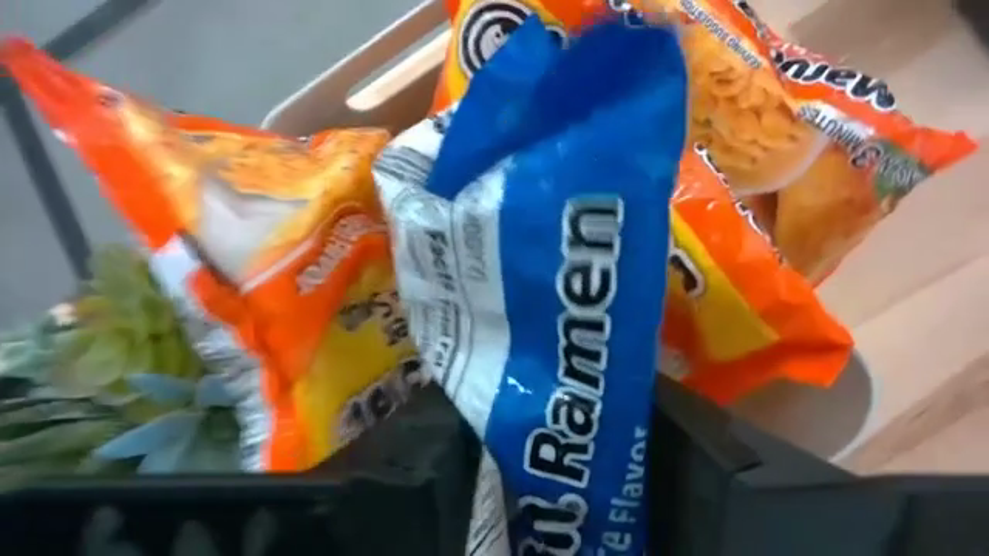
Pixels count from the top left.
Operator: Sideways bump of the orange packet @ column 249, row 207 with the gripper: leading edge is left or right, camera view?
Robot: left
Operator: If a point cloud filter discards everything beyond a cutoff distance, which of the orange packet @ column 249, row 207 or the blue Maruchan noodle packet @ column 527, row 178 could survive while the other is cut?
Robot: the blue Maruchan noodle packet
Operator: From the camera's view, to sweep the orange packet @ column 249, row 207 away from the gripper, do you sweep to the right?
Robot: no
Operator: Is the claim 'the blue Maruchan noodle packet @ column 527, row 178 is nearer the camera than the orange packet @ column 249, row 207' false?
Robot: no
